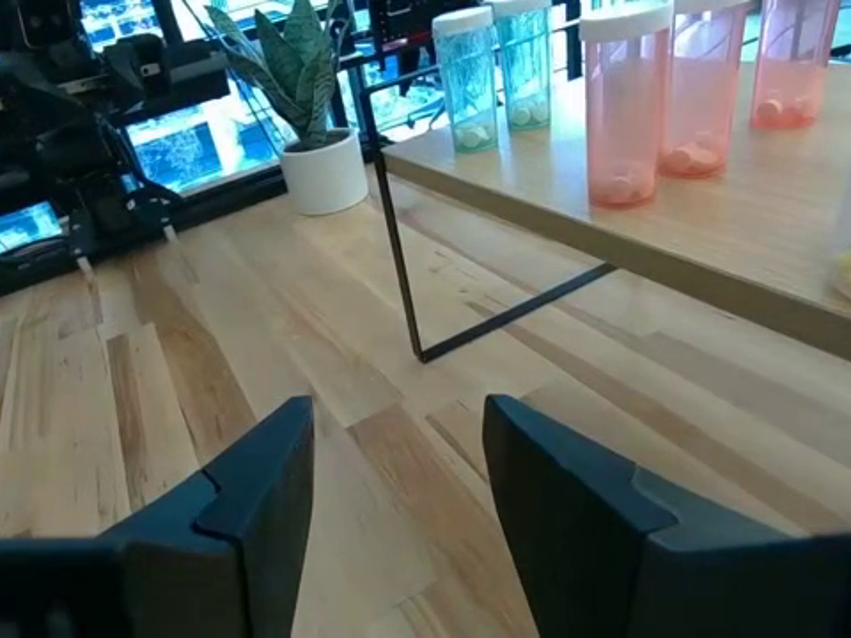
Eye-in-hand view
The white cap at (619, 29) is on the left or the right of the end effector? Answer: right
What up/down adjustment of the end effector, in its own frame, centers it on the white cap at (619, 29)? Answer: up 3.0 inches
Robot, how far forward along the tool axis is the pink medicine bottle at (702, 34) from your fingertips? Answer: 4.3 inches
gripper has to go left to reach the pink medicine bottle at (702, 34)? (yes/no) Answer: no
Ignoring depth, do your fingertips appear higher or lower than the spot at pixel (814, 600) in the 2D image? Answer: higher
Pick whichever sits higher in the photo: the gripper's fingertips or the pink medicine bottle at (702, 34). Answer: the pink medicine bottle at (702, 34)
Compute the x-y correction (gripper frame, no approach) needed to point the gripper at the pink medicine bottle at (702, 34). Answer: right 4.0 inches / up 3.1 inches
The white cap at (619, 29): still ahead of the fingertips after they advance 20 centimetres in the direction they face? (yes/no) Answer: no
